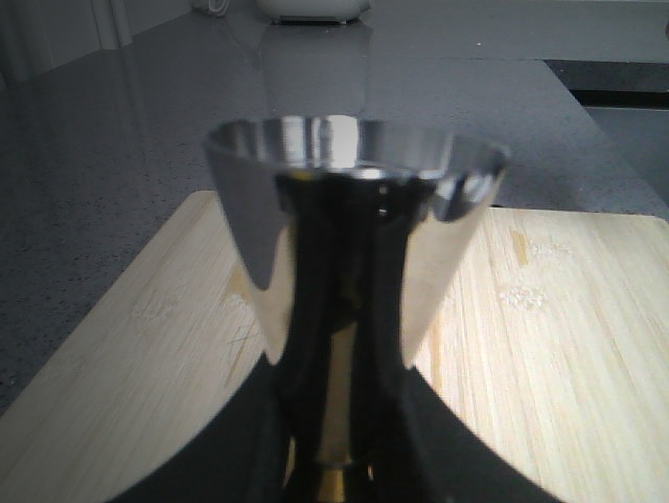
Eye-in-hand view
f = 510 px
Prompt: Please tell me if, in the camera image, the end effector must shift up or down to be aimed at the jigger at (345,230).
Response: up

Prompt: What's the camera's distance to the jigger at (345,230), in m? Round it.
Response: 0.06

